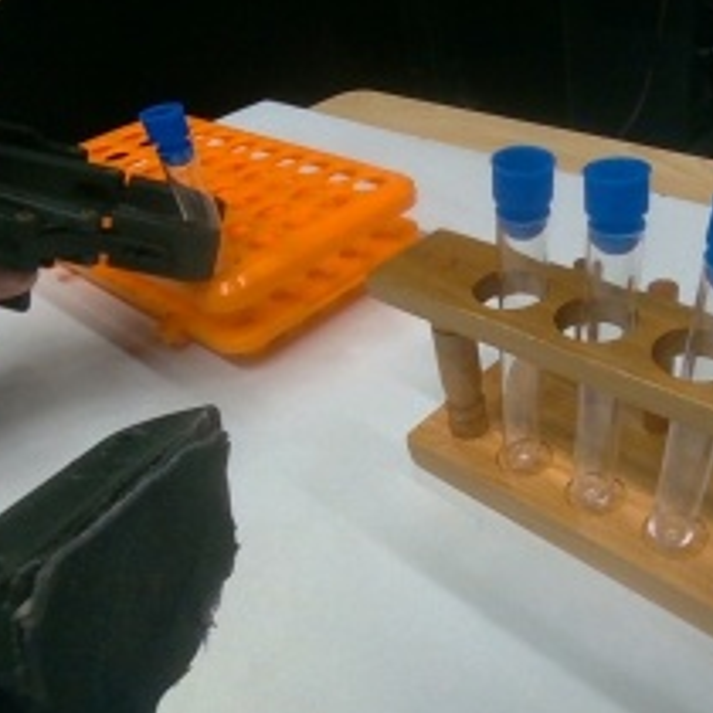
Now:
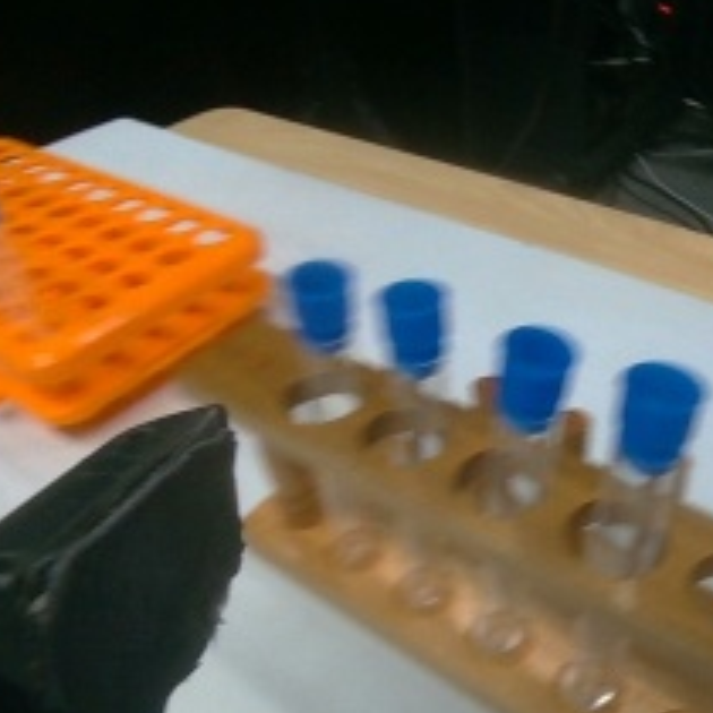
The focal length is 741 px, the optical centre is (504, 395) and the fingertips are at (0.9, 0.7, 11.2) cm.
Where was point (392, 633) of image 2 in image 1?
[564, 531]
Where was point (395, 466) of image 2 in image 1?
[590, 345]
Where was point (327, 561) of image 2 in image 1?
[498, 467]
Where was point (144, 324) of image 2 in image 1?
[307, 263]
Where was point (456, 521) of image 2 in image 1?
[654, 389]
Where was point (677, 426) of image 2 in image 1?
out of view
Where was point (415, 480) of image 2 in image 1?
[612, 354]
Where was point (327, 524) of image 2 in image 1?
[496, 434]
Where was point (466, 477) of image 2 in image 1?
[659, 355]
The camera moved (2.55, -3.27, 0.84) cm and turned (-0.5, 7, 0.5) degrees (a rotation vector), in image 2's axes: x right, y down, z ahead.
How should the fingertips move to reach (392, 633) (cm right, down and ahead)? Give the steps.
Same point in image 1: (564, 531)
Lens distortion: small
Without the rotation = (564, 531) rotated by (0.5, -7, -0.5) degrees = (474, 524)
Parallax in y = 524 - 633 = -109 px
Pixels from centre = 524 - 395 = 129 px
Depth = (focal length * move down - pixels from centre * move ahead) / parallax = (741 * (-3.27) - 129 * 0.84) / (-109) = (-2423.07 - 108.36) / (-109) = -2531.43 / (-109) = 23.2 cm
Right of the camera = (x - centre x) * depth / focal length = (392 - 504) * 23.2 / 741 = -3.5 cm
Down from the camera = (y - centre y) * depth / focal length = (633 - 395) * 23.2 / 741 = 7.5 cm
From the fingertips = (right, down, depth) - fingertips = (-3.5, 7.5, 23.2) - (0.9, 0.7, 11.2) = (-4.4, 6.8, 12.0) cm
Between the fingers? no
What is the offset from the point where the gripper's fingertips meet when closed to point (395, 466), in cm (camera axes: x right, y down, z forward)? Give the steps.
Same point in image 1: (590, 345)
Lens distortion: small
Without the rotation = (590, 345) rotated by (0.5, -7, -0.5) degrees = (499, 338)
Parallax in y = 338 - 466 = -128 px
Pixels from centre = 338 - 395 = -57 px
Depth = (focal length * move down - pixels from centre * move ahead) / parallax = (741 * (-3.27) - (-57) * 0.84) / (-128) = (-2423.07 - (-47.88)) / (-128) = -2375.19 / (-128) = 18.6 cm
Right of the camera = (x - centre x) * depth / focal length = (395 - 504) * 18.6 / 741 = -2.7 cm
Down from the camera = (y - centre y) * depth / focal length = (466 - 395) * 18.6 / 741 = 1.8 cm
From the fingertips = (right, down, depth) - fingertips = (-2.7, 1.8, 18.6) - (0.9, 0.7, 11.2) = (-3.6, 1.1, 7.4) cm
Between the fingers? no
